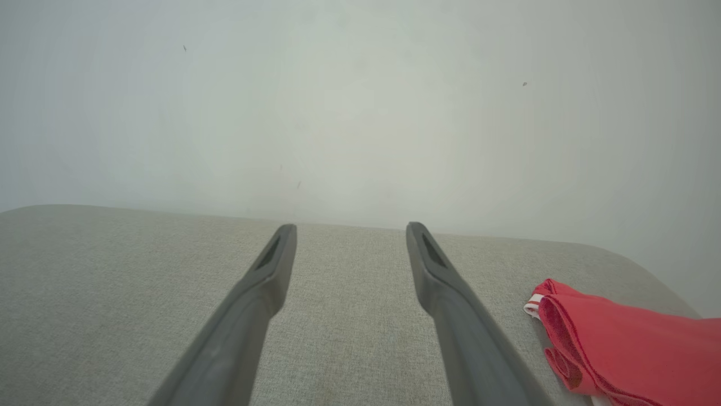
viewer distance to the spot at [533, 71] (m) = 0.36
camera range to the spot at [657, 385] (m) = 0.15
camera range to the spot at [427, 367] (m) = 0.19
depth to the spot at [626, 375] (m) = 0.16
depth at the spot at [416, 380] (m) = 0.18
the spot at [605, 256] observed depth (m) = 0.35
